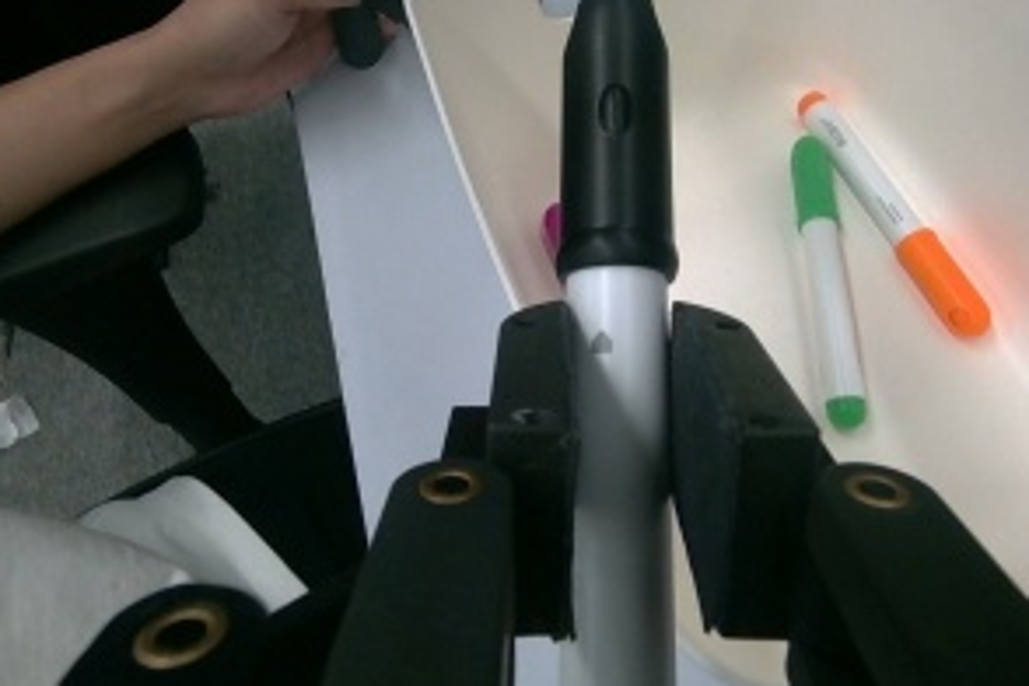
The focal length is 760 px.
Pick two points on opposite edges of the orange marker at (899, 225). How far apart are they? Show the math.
Actual size ≈ 12.9 cm
Edge pixels: (805, 100), (982, 335)
Size in pixels = √((982 − 805)² + (335 − 100)²) = 294 px
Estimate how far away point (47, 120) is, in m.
0.366
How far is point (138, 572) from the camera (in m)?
0.366
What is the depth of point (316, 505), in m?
0.438
